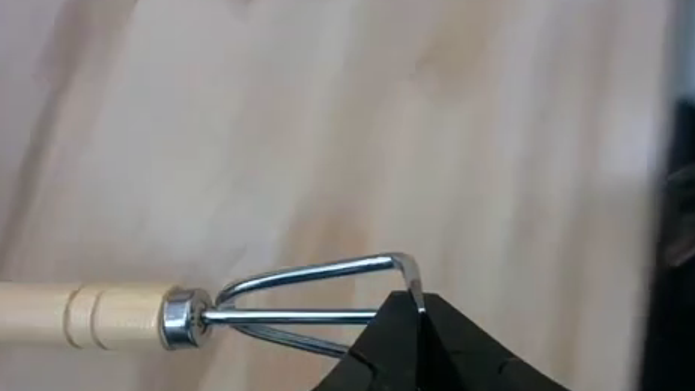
1. Estimate depth: pixel (146, 14). Answer in a sentence.
Pixel (146, 14) has a depth from the camera of 23.0 centimeters.
2. please estimate depth for pixel (267, 367)
Answer in a sentence.
Looking through the camera, pixel (267, 367) is about 22.3 centimeters away.
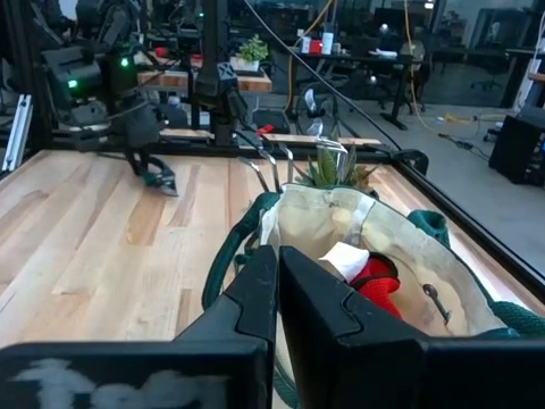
3. Estimate depth: pixel (497, 118). Answer in a sentence.
Pixel (497, 118) has a depth from the camera of 488.1 centimeters.
4. please estimate depth for pixel (422, 134)
Answer in a sentence.
Looking through the camera, pixel (422, 134) is about 489.8 centimeters away.
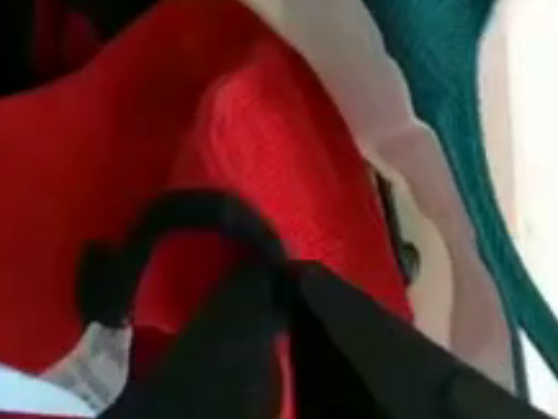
5. Estimate depth: pixel (302, 188). Answer in a sentence.
Pixel (302, 188) has a depth from the camera of 14.1 centimeters.
6. please estimate depth for pixel (307, 42)
Answer in a sentence.
Looking through the camera, pixel (307, 42) is about 14.8 centimeters away.
